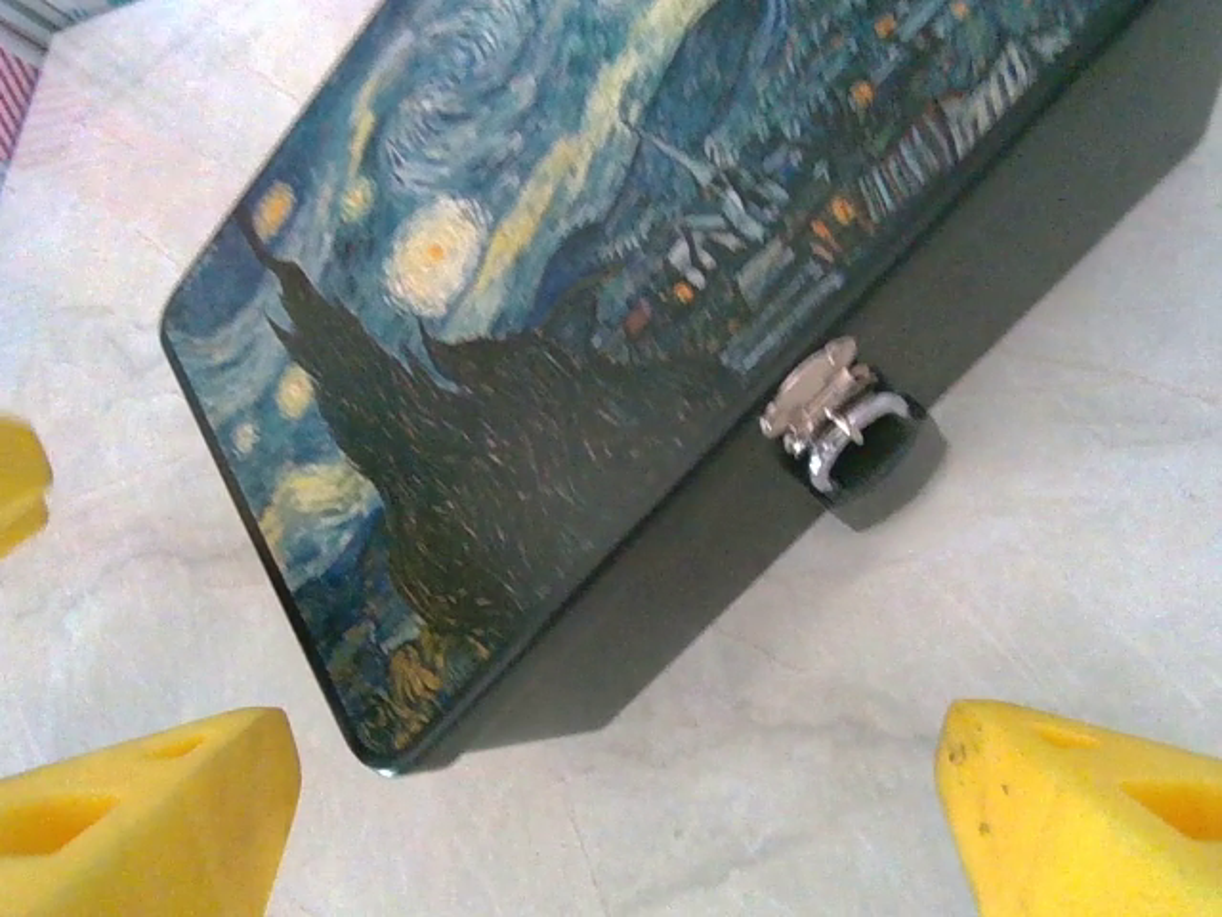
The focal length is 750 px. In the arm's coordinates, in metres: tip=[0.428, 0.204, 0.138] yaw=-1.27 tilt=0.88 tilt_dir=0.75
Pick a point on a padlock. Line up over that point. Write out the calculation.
Padlock: at (869, 449)
Going straight down, the gripper lands at: (830, 717)
Offset right in the image ≈ 0.026 m
Offset up in the image ≈ 0.051 m
Image right, in the arm's axes = (cos(yaw), sin(yaw)) = (cos(-1.27), sin(-1.27)) = (0.296, -0.955)
Image up, in the arm's axes = (-sin(yaw), cos(yaw)) = (0.955, 0.296)
Move = offset right × image right + offset up × image up = 0.026 × (0.296, -0.955) + 0.051 × (0.955, 0.296) = (0.056, -0.010) m
Goal = tip + move = (0.428, 0.204) + (0.056, -0.010) = (0.484, 0.194) m
Length of the move = √(0.056² + (-0.010)²) = 0.057 m
Lined up already (within 0.02 m)? 0.057 ≥ 0.02, so no
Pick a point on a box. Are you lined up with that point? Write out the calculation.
Box: at (573, 383)
Going straight down, the gripper lands at: (830, 717)
Offset right in the image ≈ -0.025 m
Offset up in the image ≈ 0.067 m
Image right, in the arm's axes = (cos(yaw), sin(yaw)) = (cos(-1.27), sin(-1.27)) = (0.296, -0.955)
Image up, in the arm's axes = (-sin(yaw), cos(yaw)) = (0.955, 0.296)
Move = offset right × image right + offset up × image up = -0.025 × (0.296, -0.955) + 0.067 × (0.955, 0.296) = (0.057, 0.044) m
Goal = tip + move = (0.428, 0.204) + (0.057, 0.044) = (0.485, 0.248) m
Length of the move = √(0.057² + 0.044²) = 0.072 m
Lined up (within 0.02 m)? 0.072 ≥ 0.02, so no
